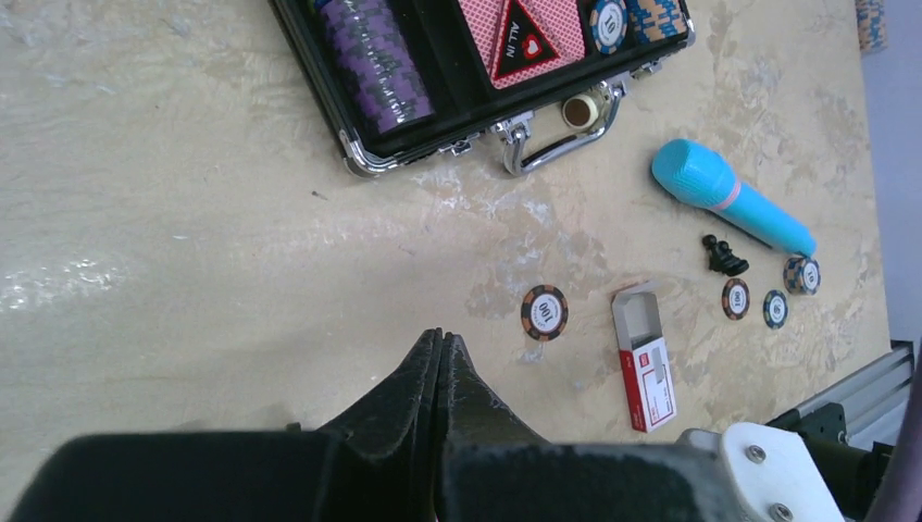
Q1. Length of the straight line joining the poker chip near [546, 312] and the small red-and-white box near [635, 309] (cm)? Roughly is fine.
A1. Roughly 9 cm.

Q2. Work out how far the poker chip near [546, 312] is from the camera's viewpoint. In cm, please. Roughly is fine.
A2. The camera is 33 cm from the poker chip near [546, 312].

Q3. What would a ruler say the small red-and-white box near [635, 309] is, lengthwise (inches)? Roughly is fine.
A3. Looks like 4 in.

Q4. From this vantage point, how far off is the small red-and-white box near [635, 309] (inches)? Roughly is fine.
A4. Approximately 14 in.

